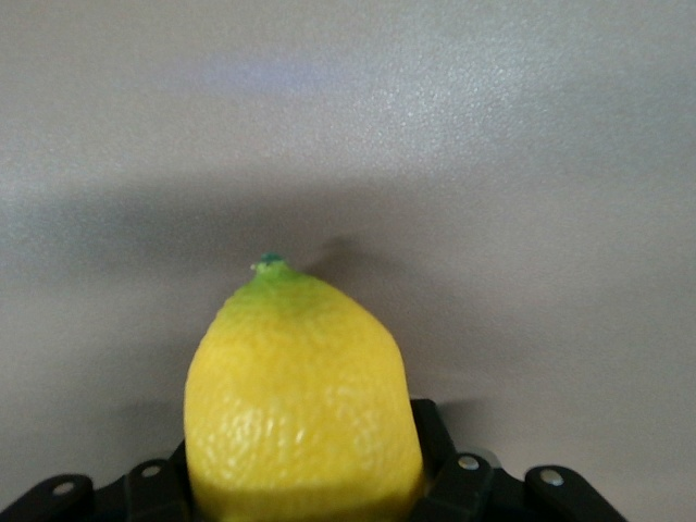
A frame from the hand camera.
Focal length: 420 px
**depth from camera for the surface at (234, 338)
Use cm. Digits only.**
9.9

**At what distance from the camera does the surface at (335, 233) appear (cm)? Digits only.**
13.3

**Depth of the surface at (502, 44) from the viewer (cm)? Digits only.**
12.1

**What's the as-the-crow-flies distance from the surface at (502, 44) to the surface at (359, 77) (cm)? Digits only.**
4.3

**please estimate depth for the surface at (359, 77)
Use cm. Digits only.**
12.3

